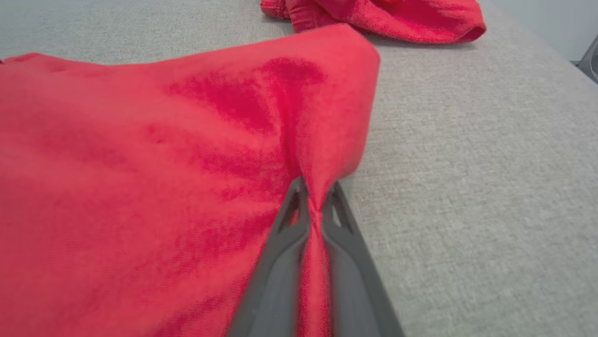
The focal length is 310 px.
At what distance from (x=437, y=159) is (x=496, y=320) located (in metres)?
0.072

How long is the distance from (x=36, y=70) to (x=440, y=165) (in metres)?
0.210

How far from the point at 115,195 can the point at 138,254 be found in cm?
2.4

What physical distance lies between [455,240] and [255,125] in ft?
0.301

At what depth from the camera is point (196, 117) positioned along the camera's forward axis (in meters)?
0.134

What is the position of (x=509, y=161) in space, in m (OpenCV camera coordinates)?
(0.102, -0.004, 0.142)

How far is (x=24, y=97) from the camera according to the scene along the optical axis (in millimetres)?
141

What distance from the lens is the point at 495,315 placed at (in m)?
0.100

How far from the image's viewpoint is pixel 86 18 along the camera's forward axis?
0.256 meters

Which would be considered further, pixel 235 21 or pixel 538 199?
pixel 235 21

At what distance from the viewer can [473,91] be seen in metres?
0.178

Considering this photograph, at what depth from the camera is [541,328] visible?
9.6 cm

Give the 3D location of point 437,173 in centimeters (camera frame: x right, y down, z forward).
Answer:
(6.4, 0.2, 13.9)

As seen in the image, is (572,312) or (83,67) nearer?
(572,312)

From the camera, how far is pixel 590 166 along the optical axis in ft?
0.458

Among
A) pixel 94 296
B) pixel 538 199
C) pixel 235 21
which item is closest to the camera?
pixel 94 296

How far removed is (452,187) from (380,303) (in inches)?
3.56

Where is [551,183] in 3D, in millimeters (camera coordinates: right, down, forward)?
(116, 7, 133)

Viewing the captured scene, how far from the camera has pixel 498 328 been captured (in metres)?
0.098

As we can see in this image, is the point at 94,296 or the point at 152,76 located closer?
the point at 94,296

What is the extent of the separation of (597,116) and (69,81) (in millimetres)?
290

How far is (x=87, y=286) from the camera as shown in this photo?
10.0cm

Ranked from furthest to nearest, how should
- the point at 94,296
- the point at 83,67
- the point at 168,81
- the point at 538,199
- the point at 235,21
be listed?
the point at 235,21
the point at 83,67
the point at 168,81
the point at 538,199
the point at 94,296
